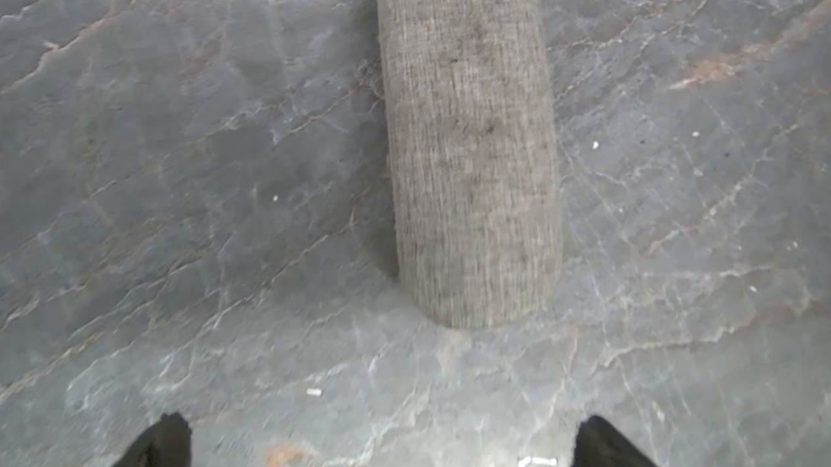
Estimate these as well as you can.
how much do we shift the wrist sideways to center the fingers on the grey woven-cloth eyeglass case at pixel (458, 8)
In the left-right direction, the grey woven-cloth eyeglass case at pixel (458, 8) is displaced from the claw by 1.0 inches to the right.
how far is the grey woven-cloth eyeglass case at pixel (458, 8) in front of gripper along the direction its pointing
The gripper's remaining advance to be level with the grey woven-cloth eyeglass case at pixel (458, 8) is 4.1 inches.
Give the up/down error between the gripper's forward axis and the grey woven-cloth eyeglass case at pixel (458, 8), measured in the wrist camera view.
The end-effector-frame vertical offset from the gripper line to the grey woven-cloth eyeglass case at pixel (458, 8) comes out to 2.7 inches up.
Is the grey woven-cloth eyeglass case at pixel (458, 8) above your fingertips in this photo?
Yes.
